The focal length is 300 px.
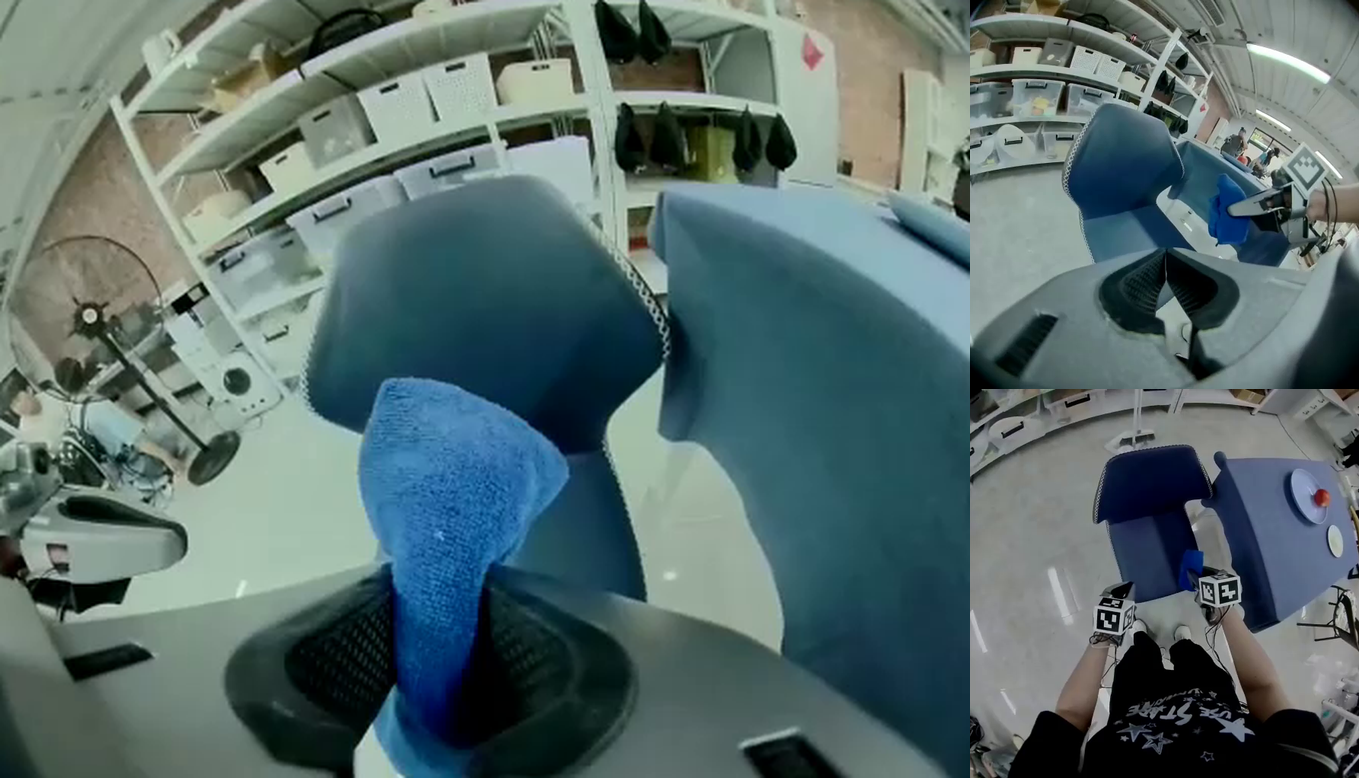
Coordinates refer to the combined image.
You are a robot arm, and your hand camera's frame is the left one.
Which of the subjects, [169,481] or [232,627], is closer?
[232,627]

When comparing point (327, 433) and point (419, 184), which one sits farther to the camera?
point (327, 433)

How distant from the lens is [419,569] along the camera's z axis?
0.077 meters

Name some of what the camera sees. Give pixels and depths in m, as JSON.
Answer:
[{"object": "cloth", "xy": [450, 481], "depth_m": 0.090}]

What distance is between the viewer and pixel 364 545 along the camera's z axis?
89.1 centimetres

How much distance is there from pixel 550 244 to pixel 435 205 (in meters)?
0.144

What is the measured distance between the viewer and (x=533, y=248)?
1.125ft

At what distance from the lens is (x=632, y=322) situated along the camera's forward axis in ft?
1.088

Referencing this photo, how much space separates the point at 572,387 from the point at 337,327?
320 mm

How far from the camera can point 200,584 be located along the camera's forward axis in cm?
78.6

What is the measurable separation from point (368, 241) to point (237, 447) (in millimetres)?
1764

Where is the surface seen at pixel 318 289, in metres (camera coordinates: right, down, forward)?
(-0.793, -0.495, 1.306)

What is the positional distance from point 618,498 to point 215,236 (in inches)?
73.84

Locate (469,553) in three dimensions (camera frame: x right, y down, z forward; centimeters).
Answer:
(-0.4, 4.8, 8.1)

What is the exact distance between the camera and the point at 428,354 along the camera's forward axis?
392 mm

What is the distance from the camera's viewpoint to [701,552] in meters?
0.714

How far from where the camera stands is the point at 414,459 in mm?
93

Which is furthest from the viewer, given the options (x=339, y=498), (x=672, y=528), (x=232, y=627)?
(x=339, y=498)
